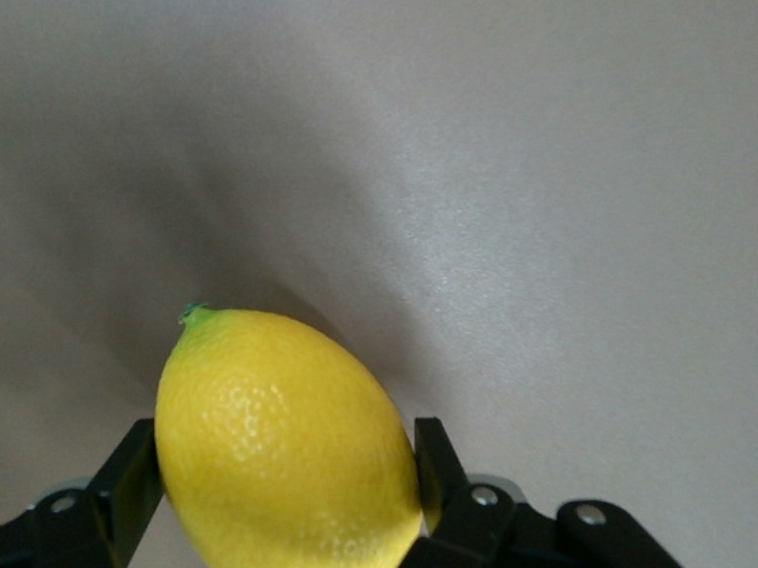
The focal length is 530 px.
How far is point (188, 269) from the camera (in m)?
0.157
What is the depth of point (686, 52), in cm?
14.8
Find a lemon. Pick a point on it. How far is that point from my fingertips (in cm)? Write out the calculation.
Where the fingertips would meet: at (290, 435), depth ~ 16.4 cm
Lemon: at (286, 462), depth ~ 11.7 cm
Forward = object depth - fingertip depth = 11.7 - 16.4 = -4.7 cm
Right of the fingertips ~ 0.2 cm
Down from the fingertips ~ -1.1 cm
Distance = sqrt(forward**2 + right**2 + down**2) = sqrt((-4.7)**2 + 0.2**2 + (-1.1)**2) = 4.8 cm
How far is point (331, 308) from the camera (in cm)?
15.9
